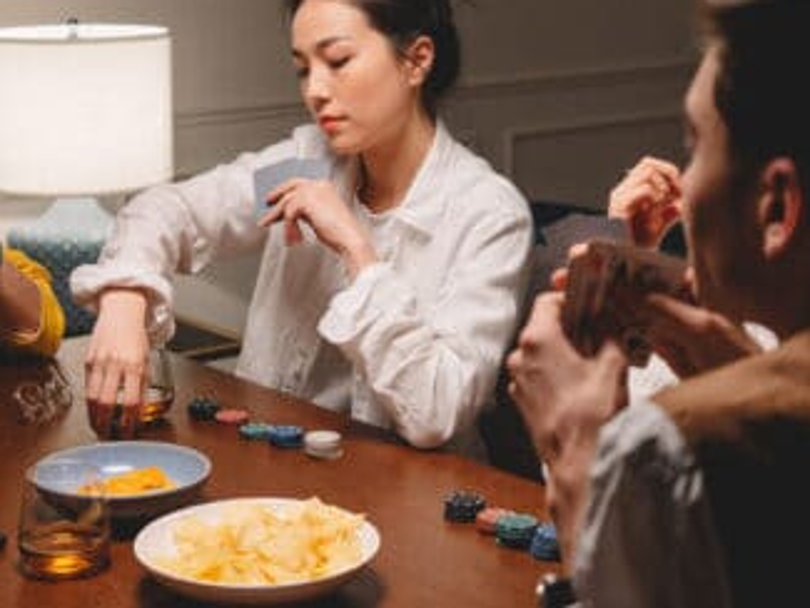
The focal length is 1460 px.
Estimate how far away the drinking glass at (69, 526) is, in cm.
135.9
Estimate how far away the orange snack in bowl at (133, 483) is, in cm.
149.9
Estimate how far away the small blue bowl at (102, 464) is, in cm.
156.0
